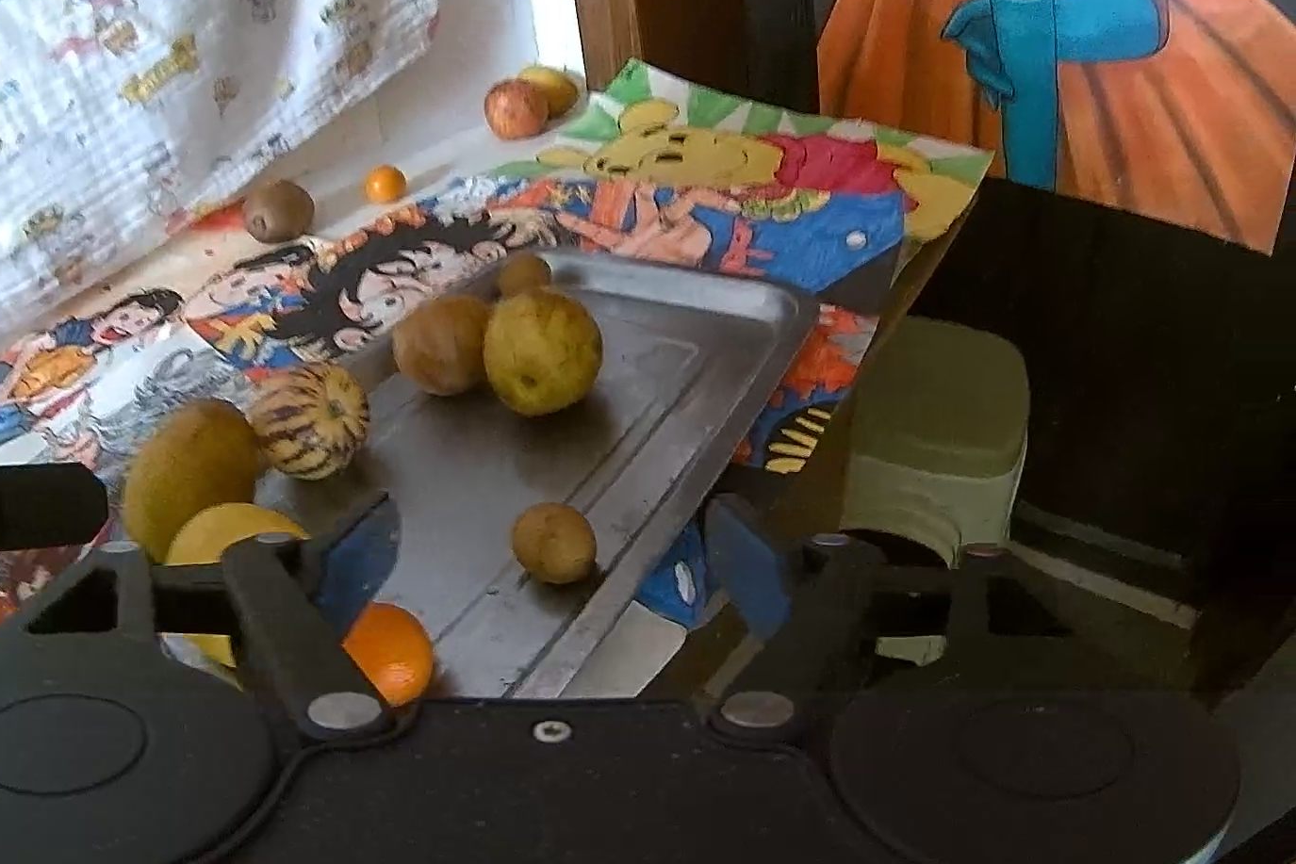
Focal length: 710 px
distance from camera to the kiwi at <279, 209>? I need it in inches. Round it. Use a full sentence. In this image, the depth of the kiwi at <279, 209> is roughly 20 in.
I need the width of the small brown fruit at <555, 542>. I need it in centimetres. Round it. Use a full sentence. The small brown fruit at <555, 542> has a width of 3 cm.
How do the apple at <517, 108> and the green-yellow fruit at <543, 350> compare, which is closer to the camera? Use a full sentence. In the comparison between the apple at <517, 108> and the green-yellow fruit at <543, 350>, the closer to the camera is the green-yellow fruit.
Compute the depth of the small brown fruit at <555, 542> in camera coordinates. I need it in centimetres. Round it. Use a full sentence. Along the camera's viewing axis, the small brown fruit at <555, 542> is 22 cm out.
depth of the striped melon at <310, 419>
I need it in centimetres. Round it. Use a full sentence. The striped melon at <310, 419> appears at a camera distance of 27 cm.
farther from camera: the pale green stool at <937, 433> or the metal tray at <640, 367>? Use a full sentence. Between the pale green stool at <937, 433> and the metal tray at <640, 367>, the greater distance from the camera belongs to the pale green stool.
